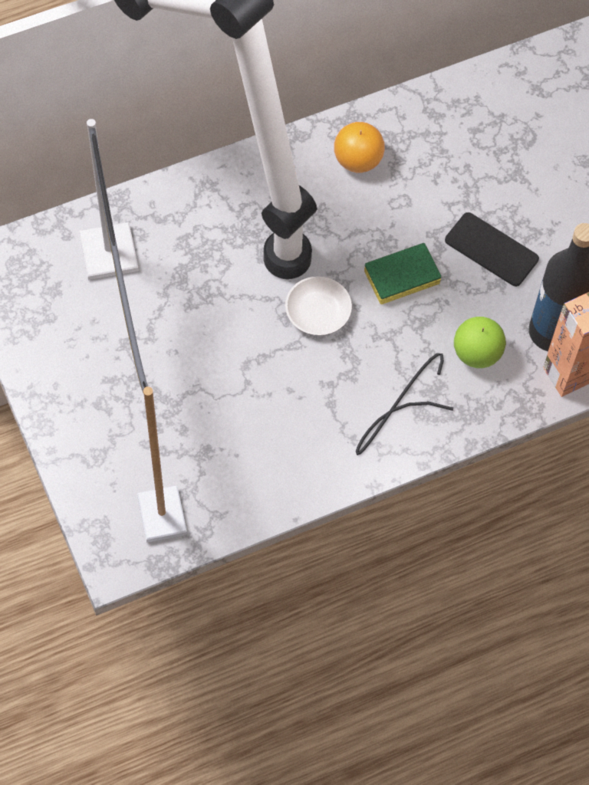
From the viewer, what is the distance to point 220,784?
3.41 meters

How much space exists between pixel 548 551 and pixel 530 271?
2.916 feet

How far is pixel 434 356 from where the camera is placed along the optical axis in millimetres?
2831

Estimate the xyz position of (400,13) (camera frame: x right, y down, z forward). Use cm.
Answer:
(17.9, -63.9, 310.5)

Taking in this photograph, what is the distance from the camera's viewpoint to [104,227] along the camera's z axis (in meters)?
2.82

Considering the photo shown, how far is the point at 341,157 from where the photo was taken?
293.2 cm

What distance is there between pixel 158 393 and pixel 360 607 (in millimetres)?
933

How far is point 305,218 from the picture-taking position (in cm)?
276.3

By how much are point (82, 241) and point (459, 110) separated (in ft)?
2.17

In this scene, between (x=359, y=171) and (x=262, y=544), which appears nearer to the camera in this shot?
(x=262, y=544)

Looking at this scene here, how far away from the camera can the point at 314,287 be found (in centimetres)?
287.4

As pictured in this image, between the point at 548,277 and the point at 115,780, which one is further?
the point at 115,780

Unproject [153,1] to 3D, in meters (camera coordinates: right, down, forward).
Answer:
(-0.190, -0.525, 2.473)

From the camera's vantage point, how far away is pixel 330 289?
287.2 cm

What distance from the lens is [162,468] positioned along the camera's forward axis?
274.6 cm

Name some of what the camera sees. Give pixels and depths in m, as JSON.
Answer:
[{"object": "bowl", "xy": [318, 305], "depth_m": 2.866}, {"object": "phone", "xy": [491, 249], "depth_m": 2.911}]

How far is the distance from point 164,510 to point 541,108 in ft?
3.10

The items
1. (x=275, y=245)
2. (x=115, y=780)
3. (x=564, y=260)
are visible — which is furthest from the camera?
(x=115, y=780)
